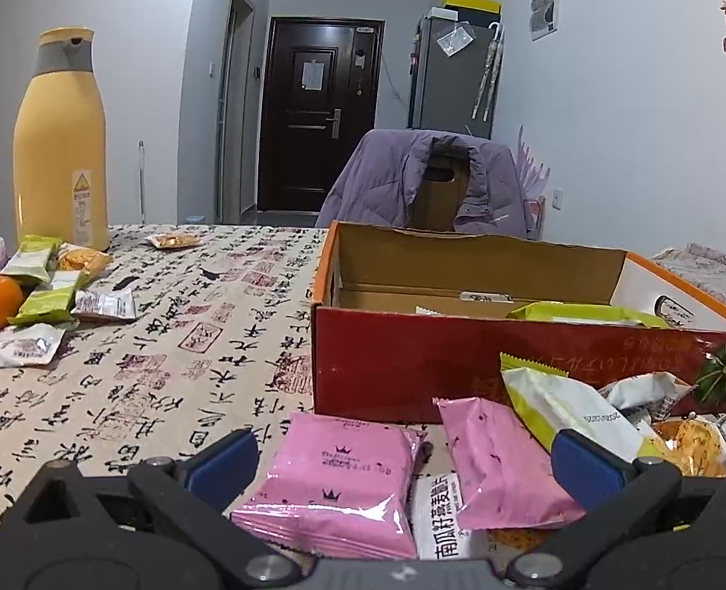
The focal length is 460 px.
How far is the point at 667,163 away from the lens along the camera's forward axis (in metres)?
1.127

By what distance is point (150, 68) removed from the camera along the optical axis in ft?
7.627

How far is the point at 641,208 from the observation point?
1270mm

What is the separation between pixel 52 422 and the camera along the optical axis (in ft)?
0.735

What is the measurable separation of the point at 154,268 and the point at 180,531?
1.613ft

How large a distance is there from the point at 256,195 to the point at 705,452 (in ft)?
16.226

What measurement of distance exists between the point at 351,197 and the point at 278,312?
2.927ft

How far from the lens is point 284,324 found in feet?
1.256

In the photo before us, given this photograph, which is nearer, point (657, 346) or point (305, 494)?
point (305, 494)

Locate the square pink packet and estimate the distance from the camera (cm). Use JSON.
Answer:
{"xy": [330, 484], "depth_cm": 18.0}

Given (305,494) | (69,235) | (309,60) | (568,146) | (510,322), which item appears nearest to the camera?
(305,494)

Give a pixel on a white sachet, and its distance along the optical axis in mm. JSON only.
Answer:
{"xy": [439, 518], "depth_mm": 177}

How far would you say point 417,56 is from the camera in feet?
9.481

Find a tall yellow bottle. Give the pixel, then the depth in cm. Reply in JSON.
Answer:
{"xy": [60, 142], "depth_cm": 45.7}

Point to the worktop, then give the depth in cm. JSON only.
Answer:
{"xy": [121, 396], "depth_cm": 25.9}

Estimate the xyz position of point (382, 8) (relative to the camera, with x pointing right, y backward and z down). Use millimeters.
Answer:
(132, -4087, -2944)

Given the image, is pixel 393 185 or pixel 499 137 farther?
pixel 499 137

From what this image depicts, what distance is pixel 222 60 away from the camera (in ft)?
10.158

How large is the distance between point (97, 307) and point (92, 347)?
0.054 metres

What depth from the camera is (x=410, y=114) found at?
121.05 inches

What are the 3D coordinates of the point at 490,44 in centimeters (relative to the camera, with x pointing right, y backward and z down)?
(83.1, -275.1, -174.1)
